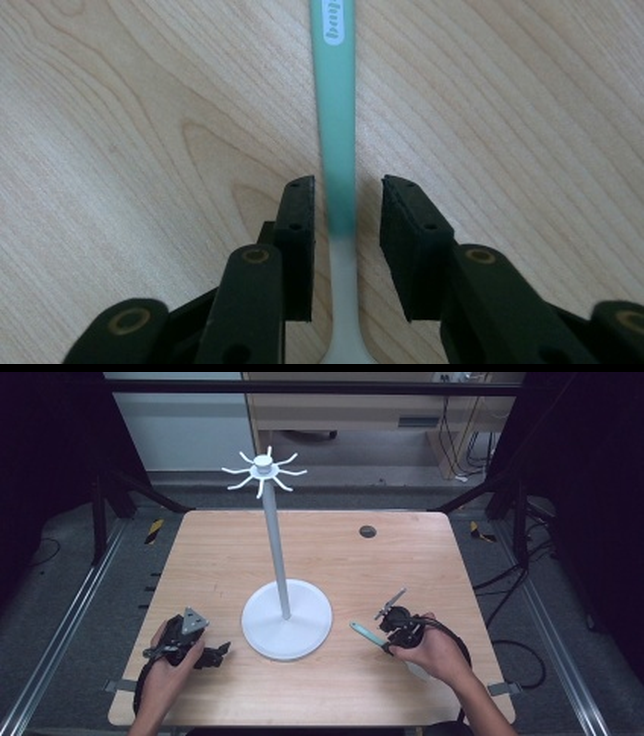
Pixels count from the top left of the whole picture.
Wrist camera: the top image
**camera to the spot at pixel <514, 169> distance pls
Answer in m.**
0.119

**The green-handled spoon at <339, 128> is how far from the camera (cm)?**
11.4

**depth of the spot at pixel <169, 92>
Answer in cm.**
11.5

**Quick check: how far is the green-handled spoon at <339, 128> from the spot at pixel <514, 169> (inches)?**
2.6

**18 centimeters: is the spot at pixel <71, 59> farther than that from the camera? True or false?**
False

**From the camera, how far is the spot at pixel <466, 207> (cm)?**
11.9

